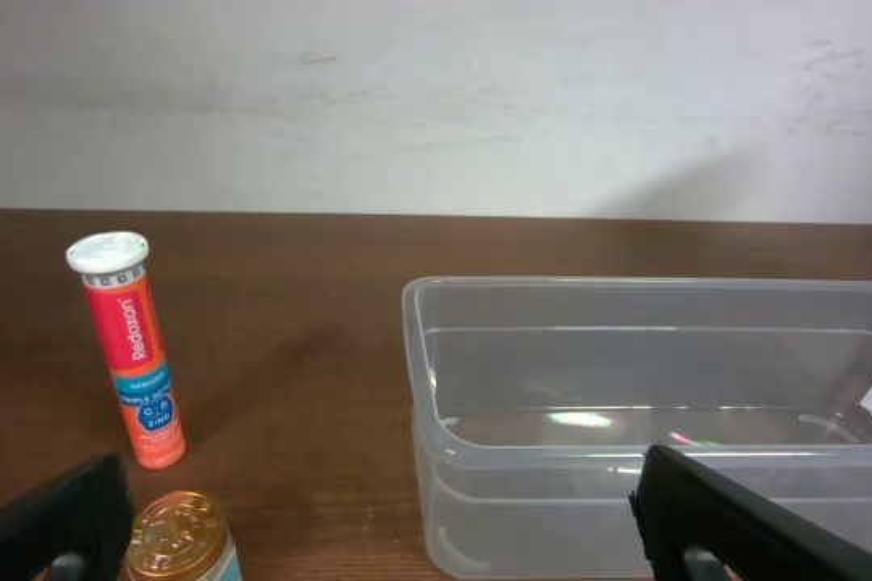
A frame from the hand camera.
[request] When laying out callouts, which side of the gold-lidded jar, right or left, is nearer the gripper?
a) left b) right
[reply] b) right
[request] If the photo were rotated a quarter turn clockwise, would the gold-lidded jar end up nearer the bottom or top?
a) bottom b) top
[reply] b) top
